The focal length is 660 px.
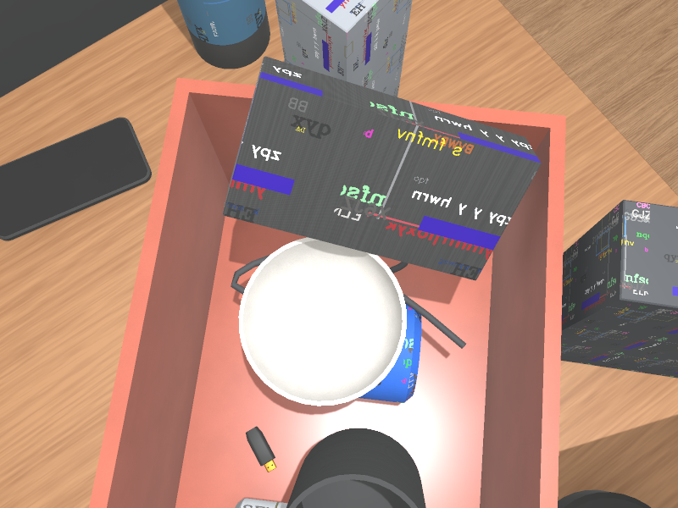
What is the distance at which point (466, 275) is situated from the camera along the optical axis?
0.459 meters

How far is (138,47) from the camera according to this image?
649 millimetres

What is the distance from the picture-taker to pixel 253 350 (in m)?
0.455

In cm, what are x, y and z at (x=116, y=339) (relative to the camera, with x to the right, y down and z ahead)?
(-19.1, 7.4, 56.9)

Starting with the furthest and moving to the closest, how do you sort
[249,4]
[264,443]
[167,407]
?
[249,4] > [264,443] > [167,407]

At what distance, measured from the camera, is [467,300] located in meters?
0.573

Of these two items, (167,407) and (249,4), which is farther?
(249,4)

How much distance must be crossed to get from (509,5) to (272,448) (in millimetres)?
1158

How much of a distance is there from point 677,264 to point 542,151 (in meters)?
0.124

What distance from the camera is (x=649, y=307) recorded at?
0.361 meters

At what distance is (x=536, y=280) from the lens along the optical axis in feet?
1.409

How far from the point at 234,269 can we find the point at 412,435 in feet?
0.678

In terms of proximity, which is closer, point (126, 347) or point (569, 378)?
point (126, 347)

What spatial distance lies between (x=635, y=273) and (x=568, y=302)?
0.089 meters

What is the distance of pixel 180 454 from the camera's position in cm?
52.8

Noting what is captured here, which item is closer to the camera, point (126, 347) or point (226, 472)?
point (126, 347)

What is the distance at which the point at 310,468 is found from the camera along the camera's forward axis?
0.398 meters

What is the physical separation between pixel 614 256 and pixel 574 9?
1180 millimetres

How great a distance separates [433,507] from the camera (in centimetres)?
52.7

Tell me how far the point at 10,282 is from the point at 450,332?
38.4 cm

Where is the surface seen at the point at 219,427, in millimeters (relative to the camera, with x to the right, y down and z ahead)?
(-98, 143, 545)

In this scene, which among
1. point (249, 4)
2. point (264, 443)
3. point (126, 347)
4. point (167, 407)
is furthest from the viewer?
point (249, 4)

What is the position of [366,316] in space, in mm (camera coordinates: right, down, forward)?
(20, 45, 479)
